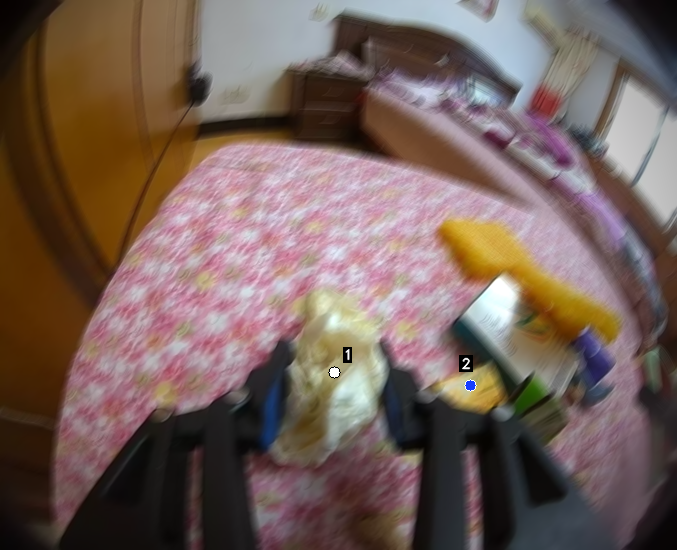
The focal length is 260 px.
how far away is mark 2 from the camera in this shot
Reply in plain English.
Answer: That's 11 cm.
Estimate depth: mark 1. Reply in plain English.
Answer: 8 cm or so.
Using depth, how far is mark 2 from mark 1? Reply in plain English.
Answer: Around 7 cm.
